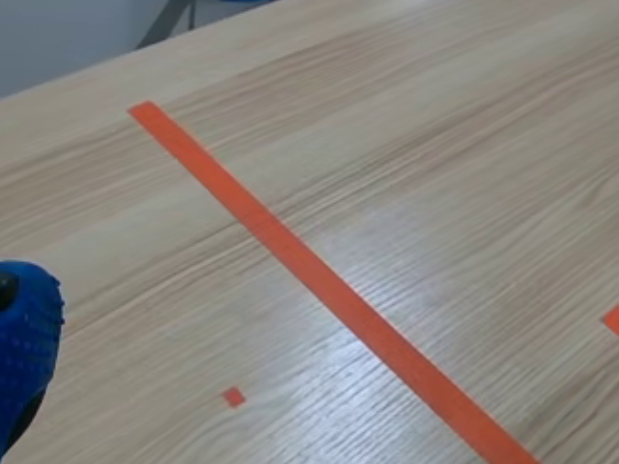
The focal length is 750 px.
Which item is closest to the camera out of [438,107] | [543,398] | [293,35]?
[543,398]

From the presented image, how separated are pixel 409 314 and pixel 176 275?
129mm

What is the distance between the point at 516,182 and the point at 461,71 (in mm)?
120

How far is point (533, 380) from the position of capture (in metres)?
0.377

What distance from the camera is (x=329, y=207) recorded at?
17.94 inches

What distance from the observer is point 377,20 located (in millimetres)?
601

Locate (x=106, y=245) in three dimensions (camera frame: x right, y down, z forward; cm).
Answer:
(-11.6, 0.8, 42.6)

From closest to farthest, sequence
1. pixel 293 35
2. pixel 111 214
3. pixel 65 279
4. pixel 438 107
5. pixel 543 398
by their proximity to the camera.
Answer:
1. pixel 543 398
2. pixel 65 279
3. pixel 111 214
4. pixel 438 107
5. pixel 293 35

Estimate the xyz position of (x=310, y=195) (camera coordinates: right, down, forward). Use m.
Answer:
(0.000, -0.022, 0.461)

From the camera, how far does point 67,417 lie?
0.350 meters

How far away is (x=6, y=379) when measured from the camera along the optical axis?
9.7 centimetres

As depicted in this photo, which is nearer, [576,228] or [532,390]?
[532,390]

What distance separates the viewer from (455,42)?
58.5 centimetres

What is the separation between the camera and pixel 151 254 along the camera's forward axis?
0.423m

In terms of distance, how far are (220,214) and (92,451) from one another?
0.530 ft

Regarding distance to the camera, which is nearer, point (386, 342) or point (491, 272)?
point (386, 342)

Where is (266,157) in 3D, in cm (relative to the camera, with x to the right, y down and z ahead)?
(-2.8, -4.7, 48.3)

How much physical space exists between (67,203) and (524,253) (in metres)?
0.270

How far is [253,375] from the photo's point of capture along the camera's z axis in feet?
1.221

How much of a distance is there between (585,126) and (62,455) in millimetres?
395

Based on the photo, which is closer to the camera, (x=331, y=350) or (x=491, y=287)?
(x=331, y=350)

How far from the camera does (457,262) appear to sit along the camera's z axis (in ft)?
1.409

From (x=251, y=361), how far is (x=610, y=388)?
182 mm
